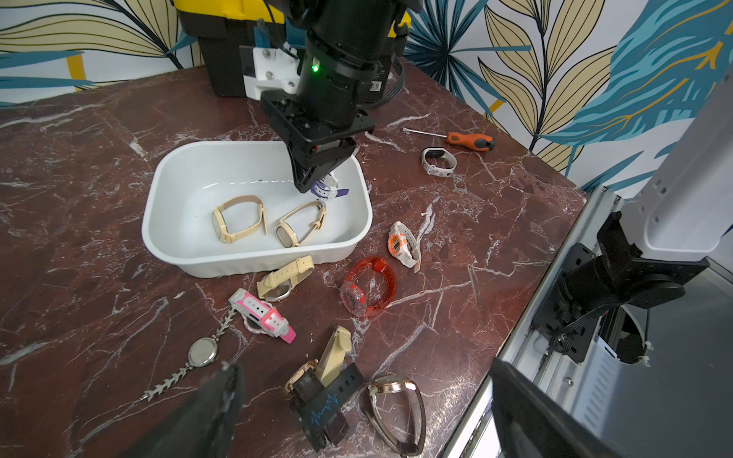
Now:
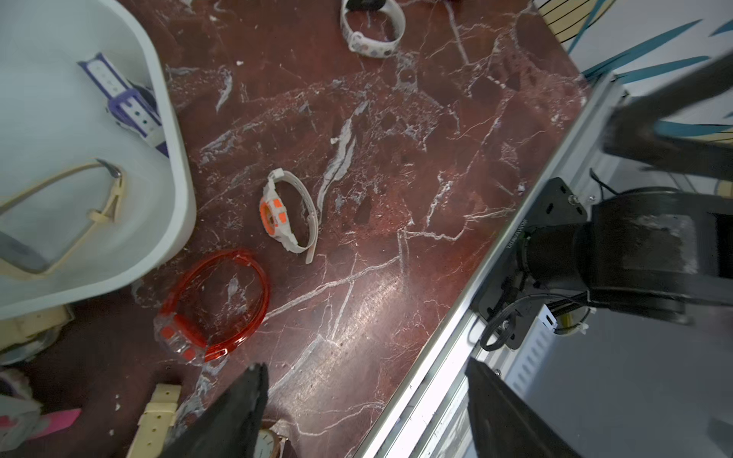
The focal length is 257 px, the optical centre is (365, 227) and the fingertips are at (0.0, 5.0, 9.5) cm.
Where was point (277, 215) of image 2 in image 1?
[402, 240]
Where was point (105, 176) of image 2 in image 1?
[316, 210]
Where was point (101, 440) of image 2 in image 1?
[302, 358]
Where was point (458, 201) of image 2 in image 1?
[506, 252]
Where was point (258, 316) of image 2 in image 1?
[387, 302]
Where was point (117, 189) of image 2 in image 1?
[322, 215]
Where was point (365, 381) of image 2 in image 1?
[459, 363]
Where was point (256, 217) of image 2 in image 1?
[384, 248]
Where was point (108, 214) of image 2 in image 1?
[318, 226]
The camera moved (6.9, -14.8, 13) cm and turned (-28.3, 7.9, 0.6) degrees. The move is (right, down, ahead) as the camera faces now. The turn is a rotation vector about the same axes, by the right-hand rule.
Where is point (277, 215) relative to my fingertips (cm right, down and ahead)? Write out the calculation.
Match in image 1: (402, 240)
Lens distortion: small
With the camera's turn undone = (402, 240) rotated by (28.3, -7.9, -0.6) degrees = (367, 105)
Disparity in y = 105 − 215 = -110 px
Pixels from centre = 105 − 227 = -122 px
Depth = (focal length × move down − pixels from centre × move ahead) / disparity = (257 × (-14.8) − (-122) × 13) / (-110) = (-3803.6 − (-1586)) / (-110) = -2217.6 / (-110) = 20.2 cm
Right of the camera = (x − centre x) × depth / focal length = (277 − 365) × 20.2 / 257 = -6.9 cm
Down from the camera = (y − centre y) × depth / focal length = (215 − 227) × 20.2 / 257 = -0.9 cm
Offset = (right, down, depth) − fingertips = (-6.9, -0.9, 20.2) − (0.0, 5.0, 9.5) = (-6.9, -5.9, 10.7) cm
Is that point where the fingertips would close? no
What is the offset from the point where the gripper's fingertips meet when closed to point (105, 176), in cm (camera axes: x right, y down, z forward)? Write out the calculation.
Match in image 1: (316, 210)
Lens distortion: small
With the camera's turn undone = (316, 210) rotated by (28.3, -7.9, -0.6) degrees = (264, 63)
Disparity in x = 264 − 105 = 159 px
Pixels from centre = 264 − 365 = -101 px
Depth = (focal length × move right − pixels from centre × move ahead) / disparity = (257 × 6.9 − (-101) × 13) / 159 = (1773.3 − (-1313)) / 159 = 3086.3 / 159 = 19.4 cm
Right of the camera ≈ -19.7 cm
Down from the camera ≈ -3.6 cm
Offset = (right, down, depth) − fingertips = (-19.7, -3.6, 19.4) − (0.0, 5.0, 9.5) = (-19.7, -8.6, 9.9) cm
Is that point where the fingertips would close? no
